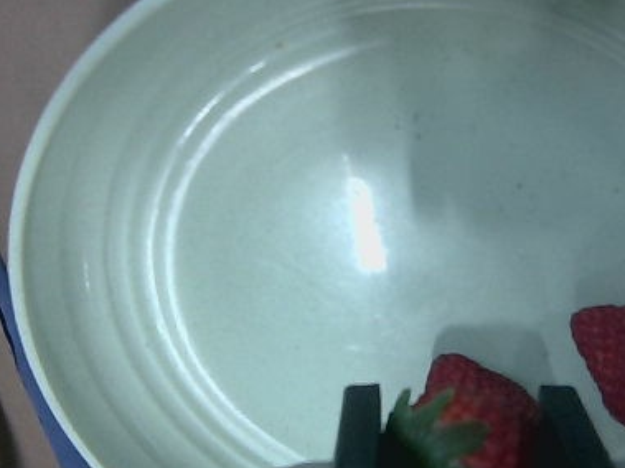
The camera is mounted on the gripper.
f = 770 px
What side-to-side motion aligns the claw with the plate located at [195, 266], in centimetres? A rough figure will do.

For the fingers to line up with the plate located at [195, 266], the hand should shift 7 cm left.

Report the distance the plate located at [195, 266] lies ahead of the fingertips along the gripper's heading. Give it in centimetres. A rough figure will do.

Projected onto the approach axis, the distance from the fingertips to the plate located at [195, 266] comes to 4 cm.

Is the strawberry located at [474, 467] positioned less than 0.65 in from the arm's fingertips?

no

